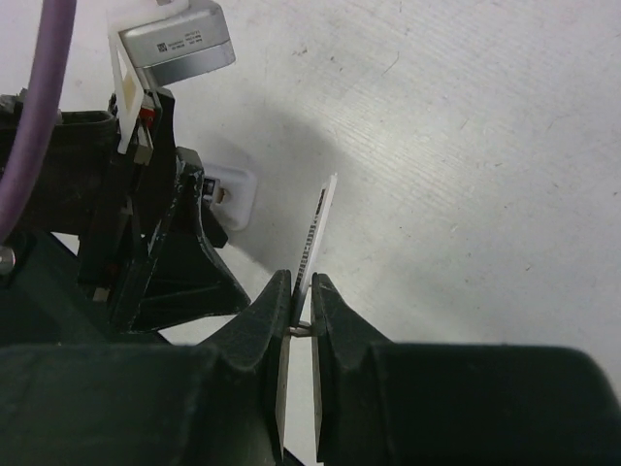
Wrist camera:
is the surface at (173, 45) more distant from the lens than the surface at (411, 163)
no
Estimate how far from the lens the surface at (89, 337) is. [centimeters]
35.9 cm
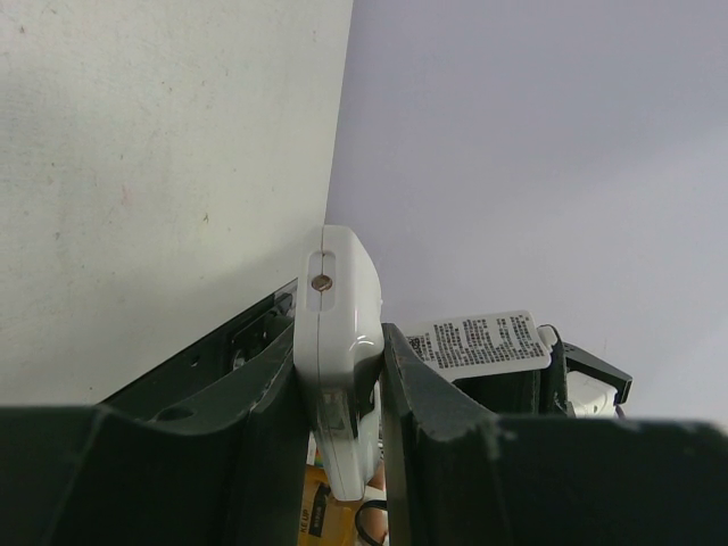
is the surface at (261, 207) more distant from the lens than the surface at (66, 198)
yes
Estimate how far from the lens the surface at (40, 84) is. [centimeters]
19.3 cm
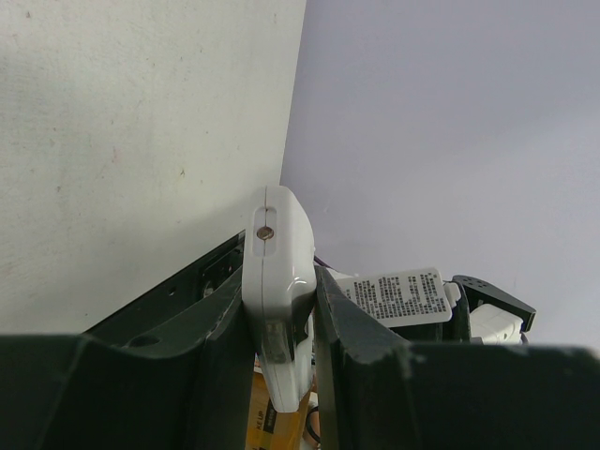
is the surface at (391, 259) more distant from the lens than the surface at (65, 110)
yes
Estimate how far from the lens the surface at (486, 235) is. [centimeters]
75.4 cm
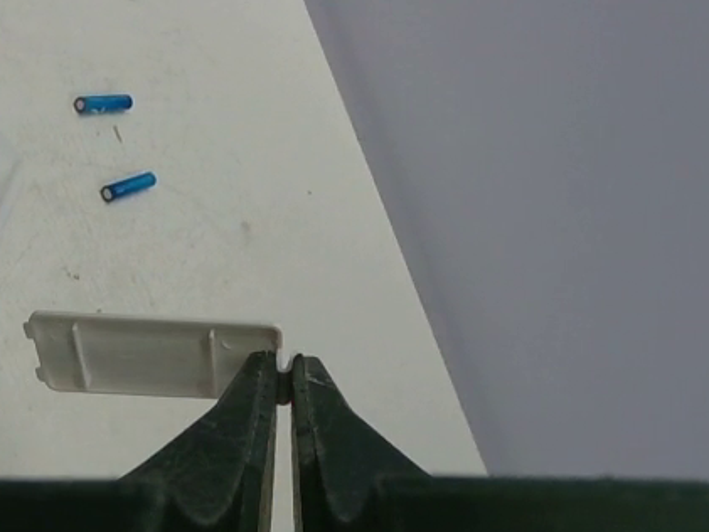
is the surface at (490, 86) more distant from the lens than the surface at (243, 101)
yes
Estimate how far from the lens the surface at (691, 191) is. [centimeters]
64.0 cm
